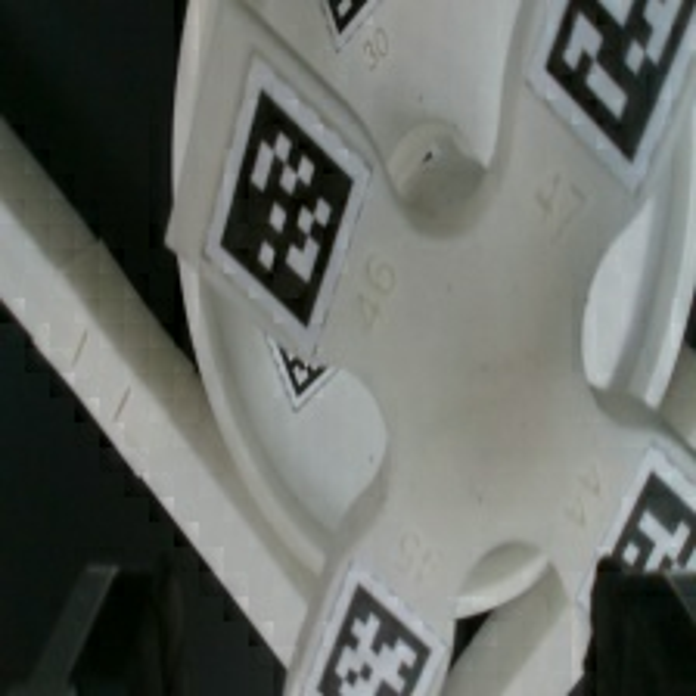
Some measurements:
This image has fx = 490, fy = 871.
What depth would a depth sensor at the camera report for the point at (365,539)? (Unit: meters)
0.109

Quick one: depth of the point at (41,181)? (Unit: meters)
0.200

How distant is the point at (393,461) from the point at (470,458)? (Unit: meters)
0.016

Compare the depth of the point at (38,299) and the point at (393,461); which is closer to the camera?
point at (393,461)

Calculate the distance from the point at (38,299) to the point at (405,32). (Unit: meters)
0.151

How far does the point at (41,181) sit from the point at (365,539)? (Unit: meters)
0.170

